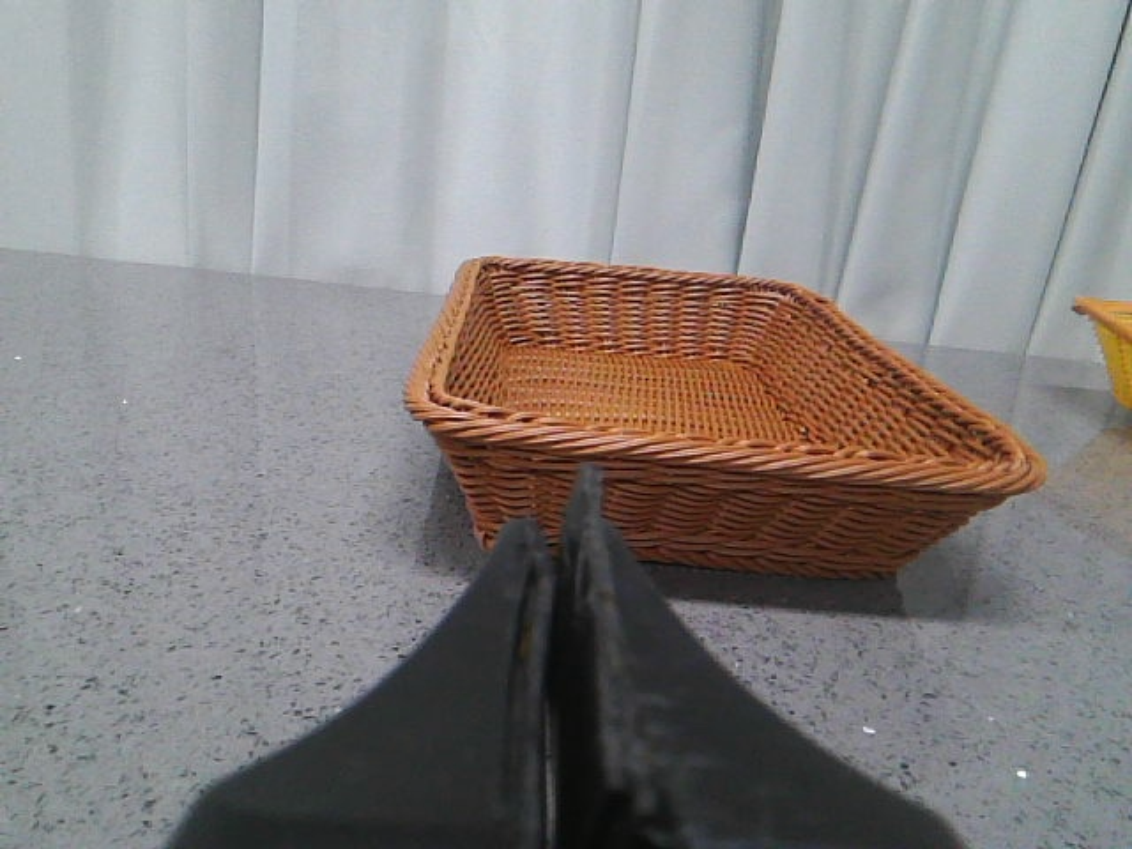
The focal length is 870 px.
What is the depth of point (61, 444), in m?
0.40
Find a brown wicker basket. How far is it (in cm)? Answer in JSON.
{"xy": [708, 467], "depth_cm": 30.0}
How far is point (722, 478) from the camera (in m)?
0.30
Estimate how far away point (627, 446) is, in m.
0.29
